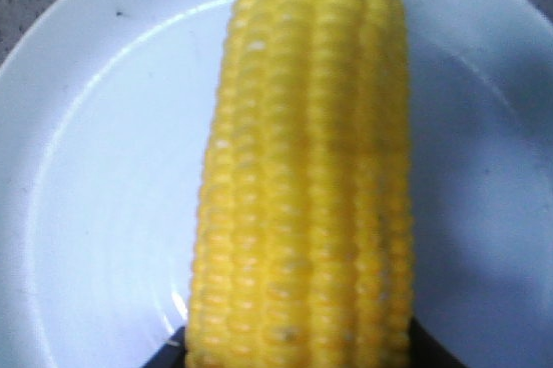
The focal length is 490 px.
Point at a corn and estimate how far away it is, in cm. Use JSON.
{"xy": [297, 363], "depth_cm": 8.5}
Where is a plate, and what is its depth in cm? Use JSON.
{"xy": [89, 126], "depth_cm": 15.5}
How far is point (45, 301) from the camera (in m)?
0.155
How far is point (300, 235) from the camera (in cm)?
8.9
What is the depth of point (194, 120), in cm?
14.9
